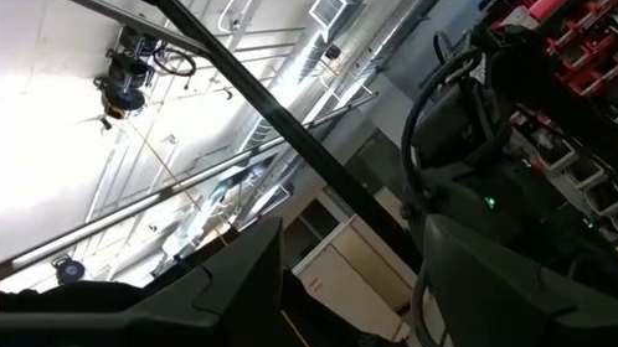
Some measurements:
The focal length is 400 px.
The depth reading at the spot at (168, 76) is 329 cm.
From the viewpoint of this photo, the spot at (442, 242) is 9 cm away.
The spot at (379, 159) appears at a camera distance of 533 cm.
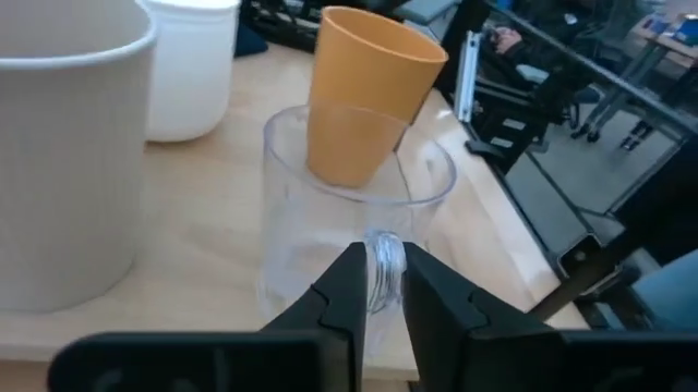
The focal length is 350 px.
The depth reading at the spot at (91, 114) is 10 cm.
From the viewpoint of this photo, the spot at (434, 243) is 31 cm away.
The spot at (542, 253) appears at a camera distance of 34 cm.
